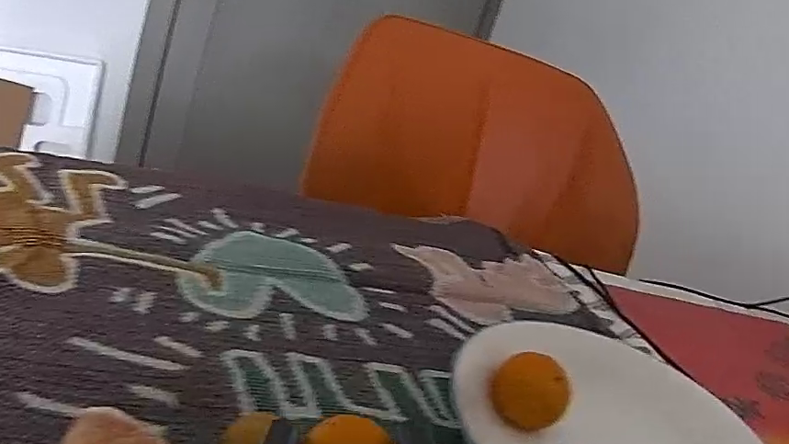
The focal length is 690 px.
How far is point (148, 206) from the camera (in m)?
0.464
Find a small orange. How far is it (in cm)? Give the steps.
Location: (531, 384)
Edges: (502, 362), (559, 419)
Apparent span = sqrt((559 - 502)^2 + (419 - 362)^2) = 81 px
Actual span ≈ 4.3 cm
Distance = focal length * actual span / apparent span = 690 * 4.3 / 81 = 36.6 cm
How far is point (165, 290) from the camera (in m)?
0.374
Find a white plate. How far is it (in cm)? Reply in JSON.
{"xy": [627, 405], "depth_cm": 38.4}
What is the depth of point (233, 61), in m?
1.649
